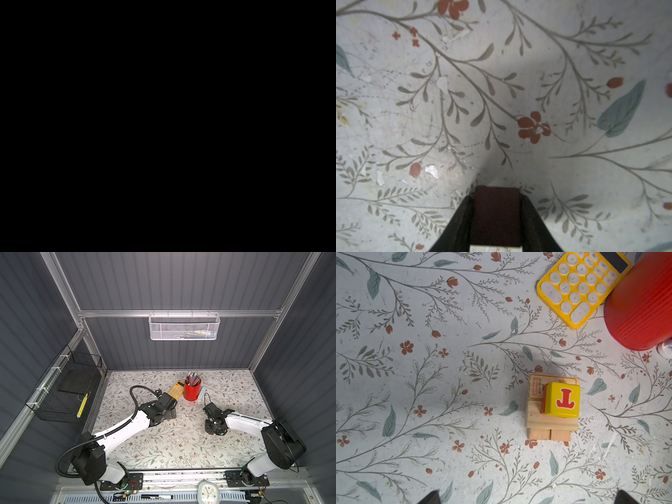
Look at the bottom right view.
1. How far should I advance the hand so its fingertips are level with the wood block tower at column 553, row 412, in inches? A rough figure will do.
3 inches.
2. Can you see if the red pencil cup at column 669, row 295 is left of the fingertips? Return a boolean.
False
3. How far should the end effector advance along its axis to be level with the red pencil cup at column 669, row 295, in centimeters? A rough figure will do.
15 centimeters.
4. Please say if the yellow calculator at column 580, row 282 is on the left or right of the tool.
Right.
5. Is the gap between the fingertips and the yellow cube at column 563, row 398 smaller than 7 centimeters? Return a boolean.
False
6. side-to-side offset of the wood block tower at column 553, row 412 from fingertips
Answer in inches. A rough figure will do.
Right 1 inch.
